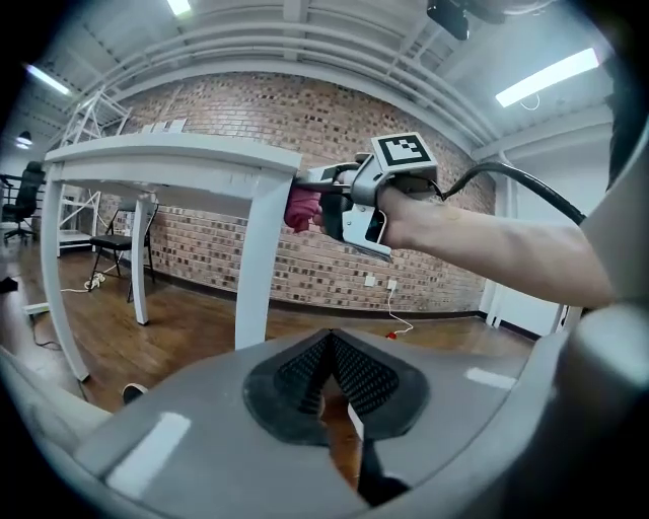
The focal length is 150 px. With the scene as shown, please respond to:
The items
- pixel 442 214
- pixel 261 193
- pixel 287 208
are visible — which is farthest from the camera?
pixel 287 208

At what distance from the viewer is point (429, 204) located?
153mm

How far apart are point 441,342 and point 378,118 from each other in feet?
7.659

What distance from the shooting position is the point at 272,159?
183 mm

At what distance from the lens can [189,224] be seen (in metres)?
1.069

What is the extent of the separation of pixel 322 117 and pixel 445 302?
2.571 meters

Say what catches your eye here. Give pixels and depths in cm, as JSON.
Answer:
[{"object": "cloth", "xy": [301, 206], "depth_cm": 23.3}, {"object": "leg", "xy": [258, 267], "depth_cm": 21.9}]

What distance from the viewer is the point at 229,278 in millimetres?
1185

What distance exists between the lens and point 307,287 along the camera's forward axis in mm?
1320

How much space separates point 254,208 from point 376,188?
0.557ft

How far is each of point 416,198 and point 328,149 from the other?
53.60 inches

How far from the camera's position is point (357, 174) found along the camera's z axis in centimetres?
16.1

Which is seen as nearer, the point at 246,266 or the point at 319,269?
the point at 246,266

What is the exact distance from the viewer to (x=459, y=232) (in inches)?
5.00

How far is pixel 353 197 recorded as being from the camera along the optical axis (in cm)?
17.0

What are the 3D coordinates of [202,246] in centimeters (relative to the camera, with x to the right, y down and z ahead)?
(-109.6, -6.9, 111.3)

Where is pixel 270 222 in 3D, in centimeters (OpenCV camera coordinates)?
(-8.6, -4.8, 21.7)

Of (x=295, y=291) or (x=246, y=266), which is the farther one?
(x=295, y=291)
